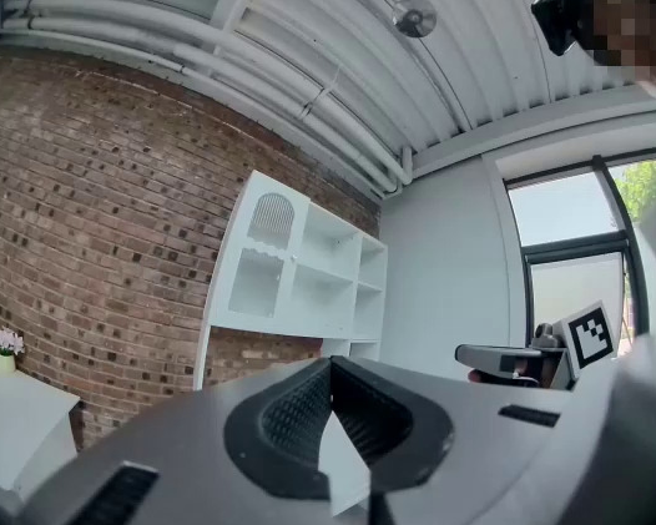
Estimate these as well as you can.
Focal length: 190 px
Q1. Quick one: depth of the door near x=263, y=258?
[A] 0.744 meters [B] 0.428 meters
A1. A

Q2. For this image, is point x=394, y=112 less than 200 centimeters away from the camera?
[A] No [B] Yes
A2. B

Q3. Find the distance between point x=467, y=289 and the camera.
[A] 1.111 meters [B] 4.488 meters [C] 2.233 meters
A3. A

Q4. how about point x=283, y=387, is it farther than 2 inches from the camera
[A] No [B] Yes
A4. B

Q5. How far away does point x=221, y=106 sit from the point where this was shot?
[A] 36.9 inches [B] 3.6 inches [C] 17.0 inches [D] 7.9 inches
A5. A

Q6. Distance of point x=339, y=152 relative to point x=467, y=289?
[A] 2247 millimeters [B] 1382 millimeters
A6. B

